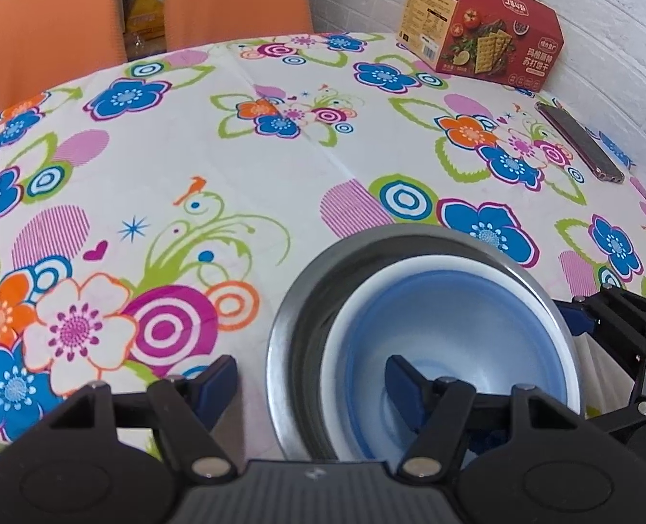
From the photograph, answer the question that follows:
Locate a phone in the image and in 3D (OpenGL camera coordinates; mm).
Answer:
[582, 144], at (348, 162, -369)

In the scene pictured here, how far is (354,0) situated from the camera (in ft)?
2.584

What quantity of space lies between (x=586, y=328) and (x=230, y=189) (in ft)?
0.758

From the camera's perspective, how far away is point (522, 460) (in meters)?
0.054

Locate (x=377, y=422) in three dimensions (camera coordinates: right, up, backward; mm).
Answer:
(22, -64, -133)

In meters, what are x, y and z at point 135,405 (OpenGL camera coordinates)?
(-0.051, -0.039, -0.082)

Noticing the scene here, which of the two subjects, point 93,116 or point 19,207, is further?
point 93,116

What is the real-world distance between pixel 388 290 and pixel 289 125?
197 millimetres

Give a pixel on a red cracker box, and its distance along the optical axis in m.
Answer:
[481, 47], 0.387 m

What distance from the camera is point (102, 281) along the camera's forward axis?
17.3 cm

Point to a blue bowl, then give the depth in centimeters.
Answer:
(467, 336), 15.6 centimeters

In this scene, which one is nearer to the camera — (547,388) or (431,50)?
(547,388)

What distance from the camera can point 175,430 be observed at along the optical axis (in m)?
0.067

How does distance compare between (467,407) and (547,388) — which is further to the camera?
(547,388)

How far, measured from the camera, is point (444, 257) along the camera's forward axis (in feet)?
0.476

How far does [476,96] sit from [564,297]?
29.1cm

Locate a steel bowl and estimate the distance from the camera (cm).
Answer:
[303,302], 12.7 cm

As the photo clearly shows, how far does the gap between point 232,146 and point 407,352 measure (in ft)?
0.632

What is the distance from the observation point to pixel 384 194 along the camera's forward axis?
245mm

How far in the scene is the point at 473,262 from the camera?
0.147 metres

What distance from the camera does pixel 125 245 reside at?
0.189m
